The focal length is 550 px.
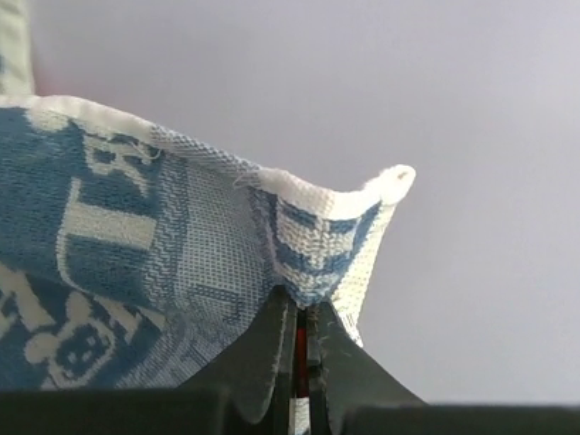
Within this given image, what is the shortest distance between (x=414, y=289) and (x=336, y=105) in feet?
0.535

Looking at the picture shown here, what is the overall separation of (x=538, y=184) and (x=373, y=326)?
184 mm

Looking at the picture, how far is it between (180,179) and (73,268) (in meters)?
0.049

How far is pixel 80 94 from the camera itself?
0.322 metres

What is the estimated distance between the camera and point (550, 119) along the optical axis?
27.6cm

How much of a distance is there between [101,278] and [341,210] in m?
0.088

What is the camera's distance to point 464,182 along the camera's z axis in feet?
1.036

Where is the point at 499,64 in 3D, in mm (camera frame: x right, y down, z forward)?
(100, -73, 261)

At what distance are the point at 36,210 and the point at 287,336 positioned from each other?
11.0 centimetres

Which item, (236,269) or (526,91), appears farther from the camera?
(526,91)

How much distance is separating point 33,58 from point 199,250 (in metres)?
0.213

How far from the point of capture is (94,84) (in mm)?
315

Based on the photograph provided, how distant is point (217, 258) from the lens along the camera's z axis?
156 mm

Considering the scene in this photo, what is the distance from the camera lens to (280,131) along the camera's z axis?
0.315 meters

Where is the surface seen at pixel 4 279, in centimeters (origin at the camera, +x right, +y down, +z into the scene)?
(-10.9, 2.4, 21.3)

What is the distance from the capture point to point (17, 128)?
18.0 cm

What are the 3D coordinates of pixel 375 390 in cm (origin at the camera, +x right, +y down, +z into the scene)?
(1.3, 2.6, 8.1)

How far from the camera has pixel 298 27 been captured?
0.877ft

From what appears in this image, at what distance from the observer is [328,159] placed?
12.70 inches

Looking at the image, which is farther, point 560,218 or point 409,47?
point 560,218

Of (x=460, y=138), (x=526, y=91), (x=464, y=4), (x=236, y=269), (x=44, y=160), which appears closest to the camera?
(x=236, y=269)

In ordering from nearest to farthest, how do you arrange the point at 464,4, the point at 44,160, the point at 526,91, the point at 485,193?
the point at 44,160 → the point at 464,4 → the point at 526,91 → the point at 485,193

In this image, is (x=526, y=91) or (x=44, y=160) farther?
(x=526, y=91)
